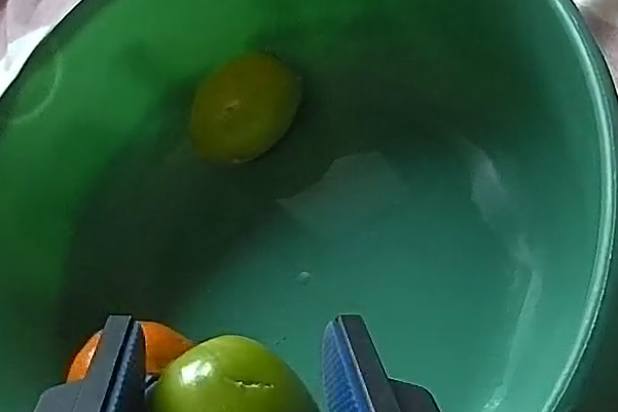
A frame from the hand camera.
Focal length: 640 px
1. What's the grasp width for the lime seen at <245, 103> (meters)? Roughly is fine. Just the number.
0.03
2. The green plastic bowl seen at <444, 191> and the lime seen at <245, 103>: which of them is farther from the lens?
lime
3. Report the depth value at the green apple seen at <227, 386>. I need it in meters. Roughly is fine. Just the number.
0.11
